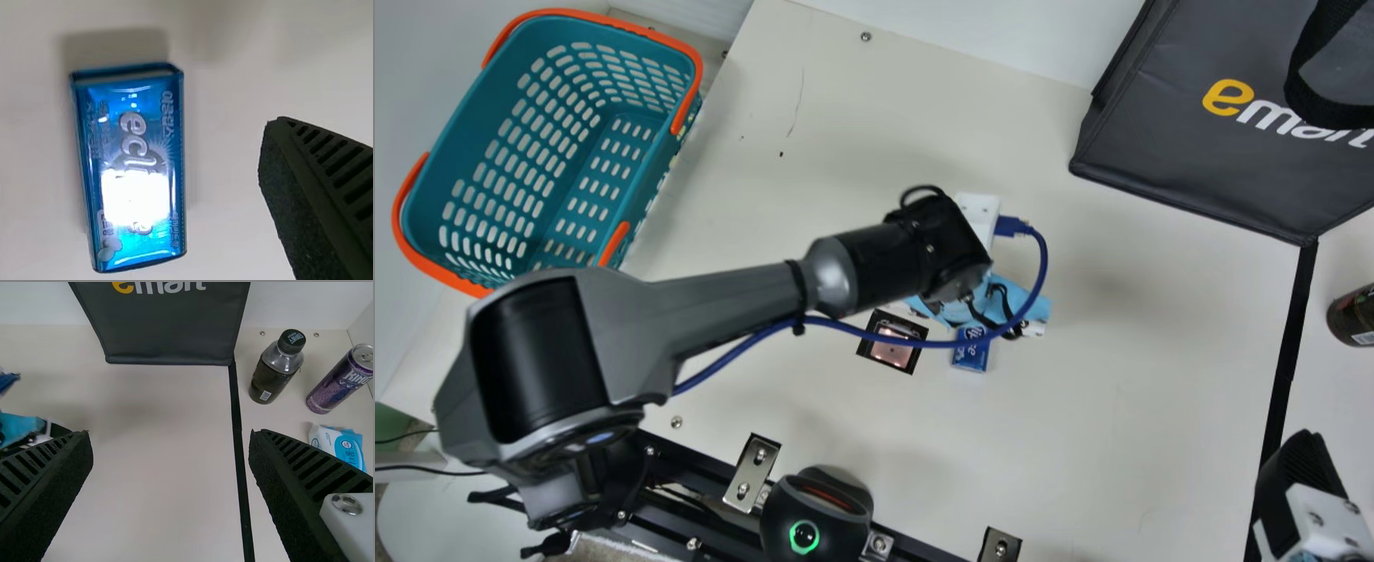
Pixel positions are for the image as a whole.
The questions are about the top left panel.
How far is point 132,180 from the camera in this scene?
151mm

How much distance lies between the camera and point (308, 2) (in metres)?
0.157

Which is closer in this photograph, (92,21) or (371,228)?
(371,228)

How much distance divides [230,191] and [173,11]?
0.086 meters

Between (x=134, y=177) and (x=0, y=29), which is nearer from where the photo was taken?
(x=0, y=29)

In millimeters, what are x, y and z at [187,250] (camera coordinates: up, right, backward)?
(-51, 0, -193)

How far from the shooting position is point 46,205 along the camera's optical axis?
0.159 meters

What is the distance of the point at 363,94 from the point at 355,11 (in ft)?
0.128

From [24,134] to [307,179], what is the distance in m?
0.099

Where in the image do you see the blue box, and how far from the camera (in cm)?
(131,169), 14.9 cm

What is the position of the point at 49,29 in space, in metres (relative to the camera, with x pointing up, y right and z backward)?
(0.038, -0.047, -0.129)

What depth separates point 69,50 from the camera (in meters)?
0.135

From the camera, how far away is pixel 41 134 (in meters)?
0.145

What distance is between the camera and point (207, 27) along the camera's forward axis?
14.7 cm

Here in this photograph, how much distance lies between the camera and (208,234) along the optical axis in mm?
193

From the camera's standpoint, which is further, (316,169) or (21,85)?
(21,85)

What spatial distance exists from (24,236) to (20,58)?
0.075 metres

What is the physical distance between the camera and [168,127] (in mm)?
146
